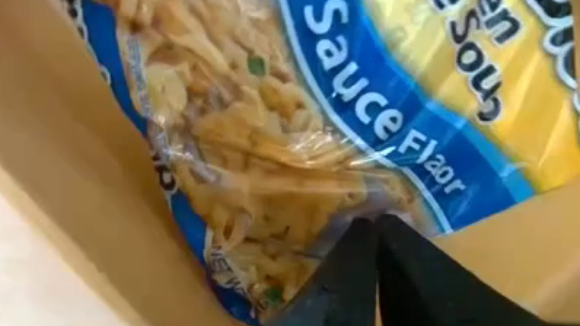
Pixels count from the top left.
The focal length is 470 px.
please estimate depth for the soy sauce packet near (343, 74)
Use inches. I'd estimate 3.7 in.
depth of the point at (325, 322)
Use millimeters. 62 mm from the camera.
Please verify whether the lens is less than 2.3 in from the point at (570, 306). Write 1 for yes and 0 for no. 0
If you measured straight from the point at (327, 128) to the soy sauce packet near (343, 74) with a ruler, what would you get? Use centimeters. Around 1.2 cm, point to point.
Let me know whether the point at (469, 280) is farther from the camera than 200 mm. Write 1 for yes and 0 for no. 0
